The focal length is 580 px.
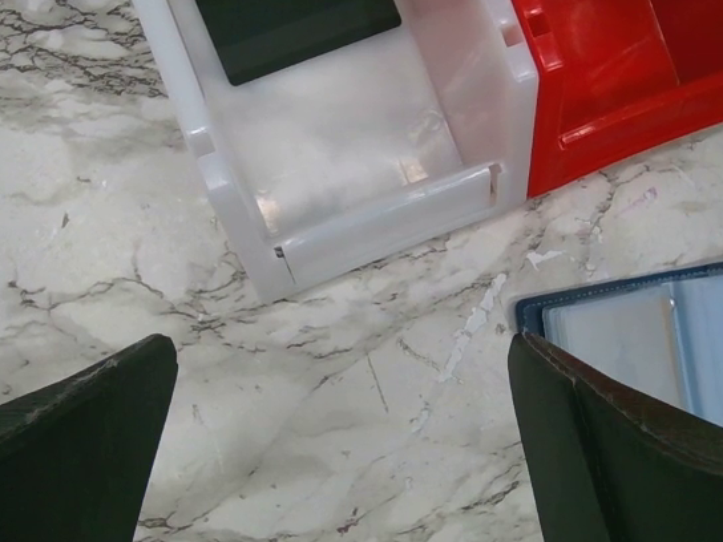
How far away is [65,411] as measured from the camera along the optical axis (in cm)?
9.4

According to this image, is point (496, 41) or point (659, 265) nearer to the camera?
point (496, 41)

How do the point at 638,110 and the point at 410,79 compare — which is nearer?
the point at 638,110

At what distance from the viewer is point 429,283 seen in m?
0.273

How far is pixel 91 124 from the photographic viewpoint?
257 mm

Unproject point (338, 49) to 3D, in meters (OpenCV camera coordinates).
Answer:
(-0.011, -0.103, 0.267)

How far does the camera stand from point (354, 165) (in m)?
0.267

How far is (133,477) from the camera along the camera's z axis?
0.400ft

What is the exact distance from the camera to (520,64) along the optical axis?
196 millimetres

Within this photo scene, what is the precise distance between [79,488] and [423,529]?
0.685ft

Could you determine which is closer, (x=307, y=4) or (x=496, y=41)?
(x=496, y=41)

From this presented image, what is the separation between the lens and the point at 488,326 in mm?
276

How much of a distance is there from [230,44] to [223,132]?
3.9cm

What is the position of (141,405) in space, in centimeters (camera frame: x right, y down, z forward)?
(-4.8, 2.9, 12.6)

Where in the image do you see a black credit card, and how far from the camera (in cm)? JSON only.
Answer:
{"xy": [293, 9], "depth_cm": 26.3}

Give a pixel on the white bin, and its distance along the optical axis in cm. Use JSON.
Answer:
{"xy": [362, 215], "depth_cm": 22.2}

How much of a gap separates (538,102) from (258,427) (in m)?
0.182

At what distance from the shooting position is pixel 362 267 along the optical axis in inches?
10.61

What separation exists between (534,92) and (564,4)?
109 millimetres
